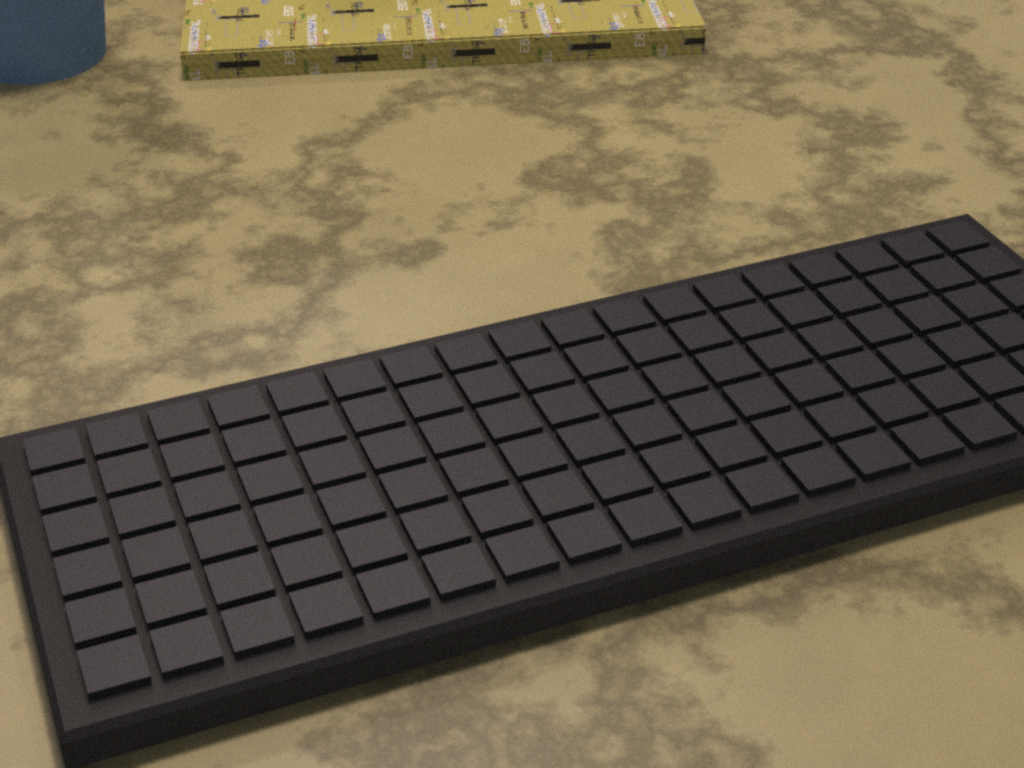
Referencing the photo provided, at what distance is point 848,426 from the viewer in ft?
1.624

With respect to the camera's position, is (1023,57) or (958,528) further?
(1023,57)

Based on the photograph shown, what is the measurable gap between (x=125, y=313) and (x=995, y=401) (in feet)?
0.980

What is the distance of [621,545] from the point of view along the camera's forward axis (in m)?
0.454

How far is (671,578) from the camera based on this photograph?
0.455 metres

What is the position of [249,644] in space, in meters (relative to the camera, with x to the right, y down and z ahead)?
(-0.069, 0.068, 0.422)

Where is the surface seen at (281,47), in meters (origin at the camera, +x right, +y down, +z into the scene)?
(-0.103, -0.150, 0.720)

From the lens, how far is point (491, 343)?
0.536 metres

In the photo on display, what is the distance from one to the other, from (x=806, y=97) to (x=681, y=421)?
0.262m

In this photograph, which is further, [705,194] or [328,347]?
[705,194]

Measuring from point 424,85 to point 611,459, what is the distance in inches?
11.46

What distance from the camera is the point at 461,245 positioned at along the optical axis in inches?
24.07

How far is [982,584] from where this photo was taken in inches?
18.26

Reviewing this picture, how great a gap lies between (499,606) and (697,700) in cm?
5.8

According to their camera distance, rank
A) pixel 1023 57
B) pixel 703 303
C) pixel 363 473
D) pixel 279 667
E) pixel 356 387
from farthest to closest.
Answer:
pixel 1023 57 → pixel 703 303 → pixel 356 387 → pixel 363 473 → pixel 279 667

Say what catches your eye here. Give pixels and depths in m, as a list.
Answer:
- keyboard [506, 479]: 0.476 m

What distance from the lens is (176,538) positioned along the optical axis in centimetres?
45.5

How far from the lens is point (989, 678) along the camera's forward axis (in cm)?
43.5
